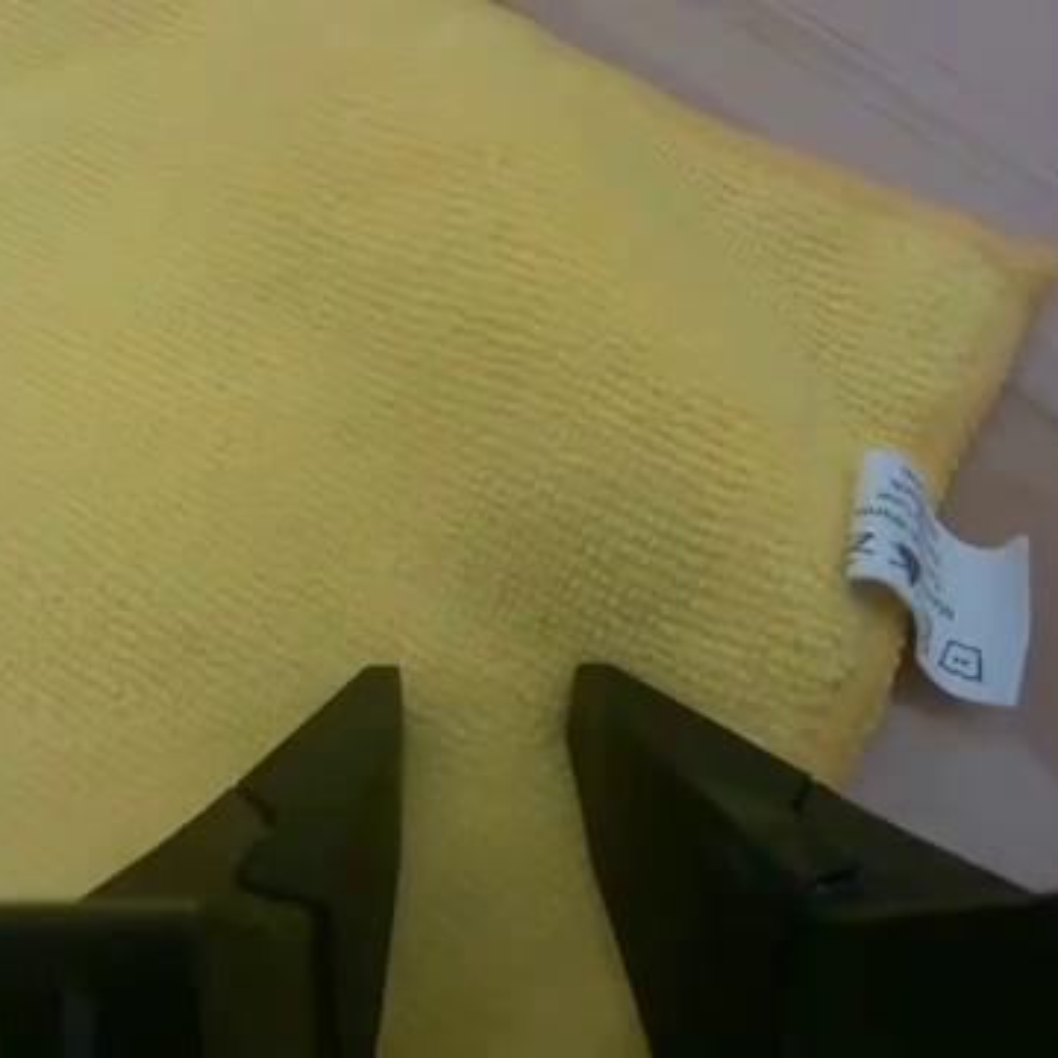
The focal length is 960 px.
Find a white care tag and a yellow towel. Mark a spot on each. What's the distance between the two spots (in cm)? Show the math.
White care tag: at (959, 583), depth ≈ 11.0 cm
Yellow towel: at (104, 362), depth ≈ 13.1 cm
Gap across the image ≈ 10.9 cm
Depth gap = 13.1 − 11.0 = 2.1 cm
Distance = √(gap across the image² + depth gap²) = √(10.9² + 2.1²) = 11.1 cm
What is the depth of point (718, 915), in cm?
7.0
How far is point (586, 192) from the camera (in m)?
0.12
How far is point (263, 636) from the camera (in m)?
0.12
